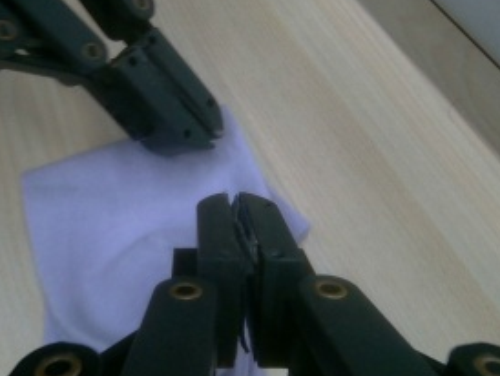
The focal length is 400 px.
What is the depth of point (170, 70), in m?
0.132
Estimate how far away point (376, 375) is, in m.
0.045
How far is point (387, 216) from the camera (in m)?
0.151
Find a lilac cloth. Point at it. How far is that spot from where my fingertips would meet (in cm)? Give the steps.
Where the fingertips would meet: at (227, 222), depth ≈ 11.2 cm
Lilac cloth: at (112, 199), depth ≈ 15.7 cm
Ahead = object depth - fingertip depth = 15.7 - 11.2 = 4.5 cm
Right of the fingertips ≈ -4.2 cm
Down from the fingertips ≈ -0.6 cm
Straight-line distance = √(ahead² + right² + down²) = √(4.5² + (-4.2)² + (-0.6)²) = 6.2 cm
